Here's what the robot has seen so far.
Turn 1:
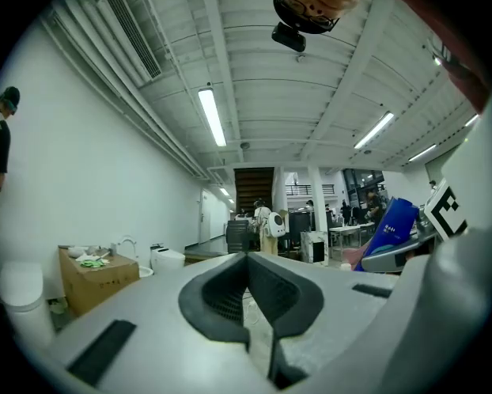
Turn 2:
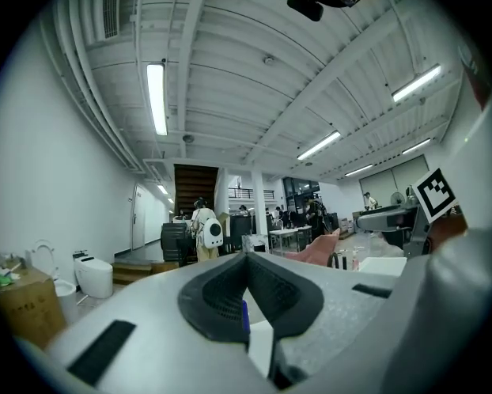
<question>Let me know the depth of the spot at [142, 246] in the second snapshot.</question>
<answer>about 325 cm</answer>
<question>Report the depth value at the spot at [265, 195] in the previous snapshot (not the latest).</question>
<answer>about 450 cm</answer>
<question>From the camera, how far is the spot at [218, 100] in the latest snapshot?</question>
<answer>about 154 cm</answer>
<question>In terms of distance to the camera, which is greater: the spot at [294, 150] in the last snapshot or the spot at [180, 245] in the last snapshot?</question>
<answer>the spot at [294, 150] in the last snapshot</answer>
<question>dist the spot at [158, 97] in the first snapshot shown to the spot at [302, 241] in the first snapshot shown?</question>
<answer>about 407 cm</answer>
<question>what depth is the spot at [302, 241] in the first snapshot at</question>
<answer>about 264 cm</answer>
